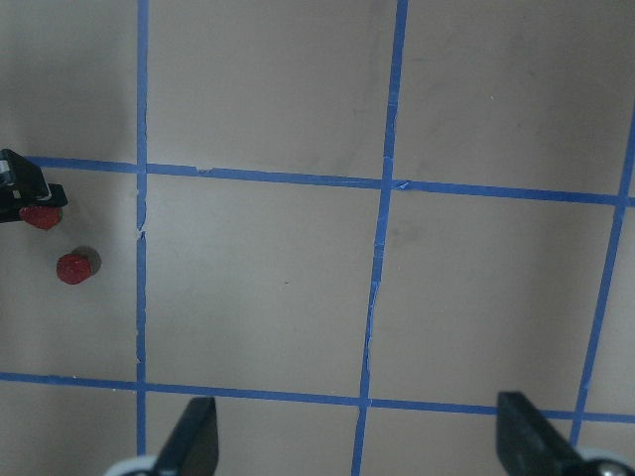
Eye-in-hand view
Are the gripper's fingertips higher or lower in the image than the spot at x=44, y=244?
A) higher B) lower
B

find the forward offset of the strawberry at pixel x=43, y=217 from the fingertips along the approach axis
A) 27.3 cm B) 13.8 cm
A

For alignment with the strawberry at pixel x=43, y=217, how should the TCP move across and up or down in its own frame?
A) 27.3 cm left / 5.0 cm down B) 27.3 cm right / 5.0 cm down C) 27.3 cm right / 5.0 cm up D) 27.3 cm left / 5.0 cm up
D

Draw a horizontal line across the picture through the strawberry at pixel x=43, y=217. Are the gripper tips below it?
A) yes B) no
A

